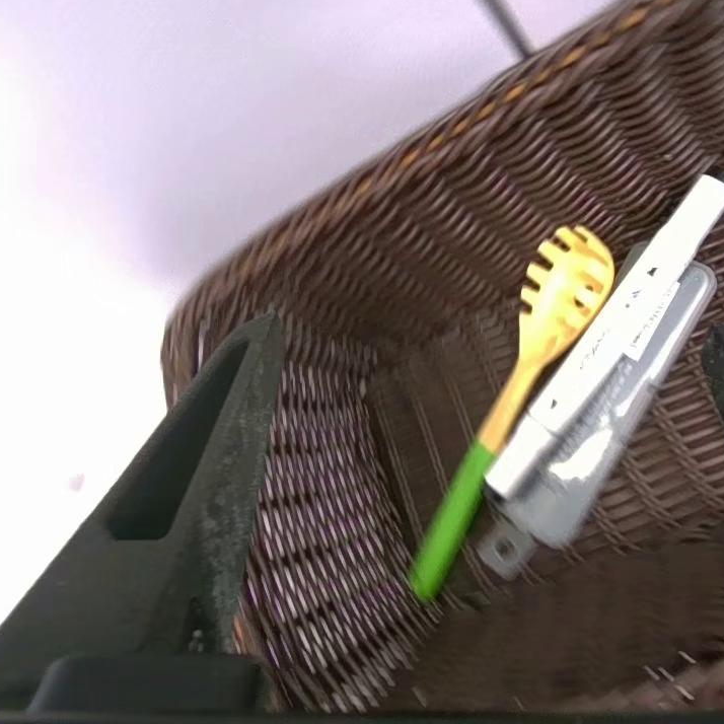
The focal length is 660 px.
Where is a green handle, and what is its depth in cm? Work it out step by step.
Position in the image: (453, 517)
Edge pixels: (418, 596), (485, 448)
Apparent size = √((485 - 418)² + (596 - 448)²) = 162 px
True size ≈ 7.4 cm
Depth = focal length · true size / apparent size = 660 · 7.4 / 162 = 30.1 cm
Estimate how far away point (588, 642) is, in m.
0.213
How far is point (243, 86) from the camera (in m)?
0.206
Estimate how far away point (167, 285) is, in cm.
28.6
